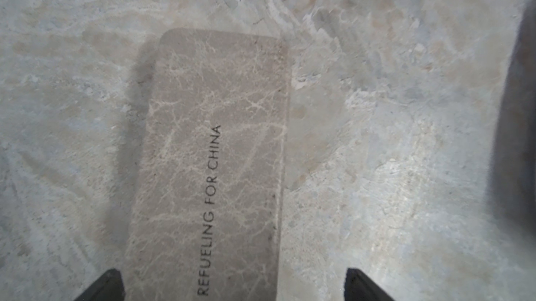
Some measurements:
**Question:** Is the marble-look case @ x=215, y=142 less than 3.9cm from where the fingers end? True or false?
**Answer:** false

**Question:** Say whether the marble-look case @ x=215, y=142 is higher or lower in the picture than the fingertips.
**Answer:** higher

